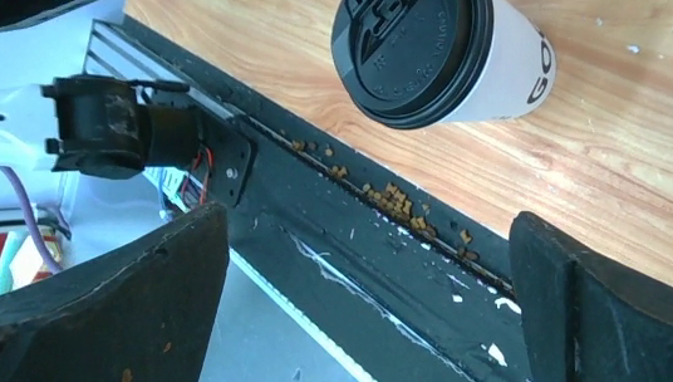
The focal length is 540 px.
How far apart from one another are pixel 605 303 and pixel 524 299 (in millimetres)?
49

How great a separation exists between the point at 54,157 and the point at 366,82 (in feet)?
1.032

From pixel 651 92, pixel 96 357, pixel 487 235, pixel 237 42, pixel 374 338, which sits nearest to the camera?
pixel 96 357

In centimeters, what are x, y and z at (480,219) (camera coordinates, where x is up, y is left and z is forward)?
(-1.9, -9.8, 35.9)

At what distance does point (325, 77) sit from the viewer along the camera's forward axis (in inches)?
17.99

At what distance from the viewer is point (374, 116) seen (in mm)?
263

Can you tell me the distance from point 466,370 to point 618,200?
15.6cm

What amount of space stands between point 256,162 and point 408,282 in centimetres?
20.1

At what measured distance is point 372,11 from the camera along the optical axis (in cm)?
26.2

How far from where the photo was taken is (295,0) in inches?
18.97

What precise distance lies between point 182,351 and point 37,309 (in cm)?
4.4

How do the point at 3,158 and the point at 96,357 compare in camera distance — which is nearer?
the point at 96,357

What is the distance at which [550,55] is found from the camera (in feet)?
1.001

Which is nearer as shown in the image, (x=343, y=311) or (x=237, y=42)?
(x=343, y=311)

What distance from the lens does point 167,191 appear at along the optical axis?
0.632 meters

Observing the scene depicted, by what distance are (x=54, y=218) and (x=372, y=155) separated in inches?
24.03

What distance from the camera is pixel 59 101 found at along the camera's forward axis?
18.41 inches

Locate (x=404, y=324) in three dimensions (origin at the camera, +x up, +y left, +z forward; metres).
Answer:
(-0.098, -0.052, 0.403)

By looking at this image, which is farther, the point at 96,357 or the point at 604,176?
the point at 604,176

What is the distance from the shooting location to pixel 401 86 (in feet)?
0.812

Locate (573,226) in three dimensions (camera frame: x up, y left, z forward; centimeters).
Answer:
(-2.2, -14.3, 31.5)

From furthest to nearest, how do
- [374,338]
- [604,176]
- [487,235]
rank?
[374,338] > [487,235] > [604,176]

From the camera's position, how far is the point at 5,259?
2.937ft
